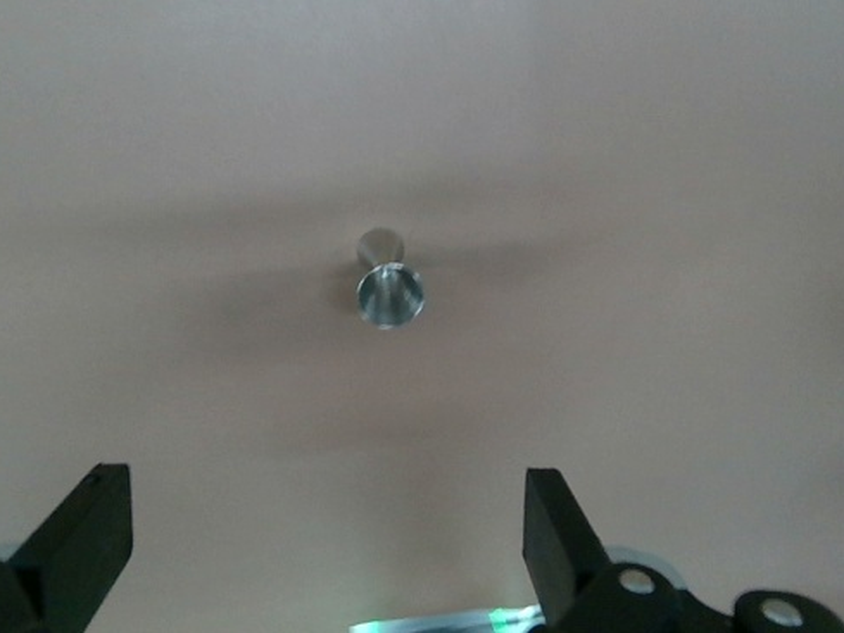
<question>How much lateral travel brings the tool tip in line with the small silvery metal jigger? Spell it out.</question>
<answer>Two centimetres to the right.</answer>
